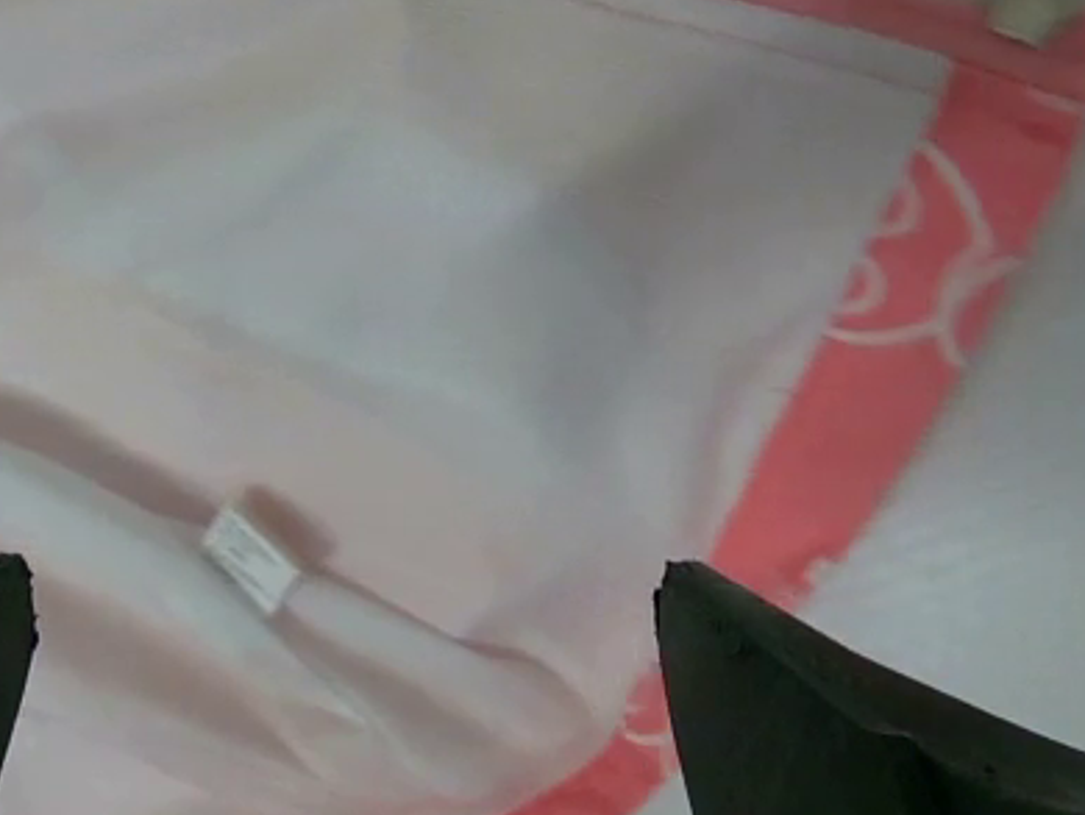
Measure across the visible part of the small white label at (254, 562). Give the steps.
Physical size ≈ 2.8 cm
Edge pixels: (214, 520), (287, 597)
Apparent size = √((287 - 214)² + (597 - 520)²) = 106 px
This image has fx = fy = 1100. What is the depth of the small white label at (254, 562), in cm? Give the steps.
Depth = focal length × physical size / apparent size = 1100 × 2.8 / 106 = 29.1 cm
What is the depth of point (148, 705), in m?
0.33
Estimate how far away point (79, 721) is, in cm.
34.5
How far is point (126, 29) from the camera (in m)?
0.25
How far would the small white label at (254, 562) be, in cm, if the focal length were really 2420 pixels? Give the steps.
Depth = focal length × physical size / apparent size = 2420 × 2.8 / 106 = 63.9 cm
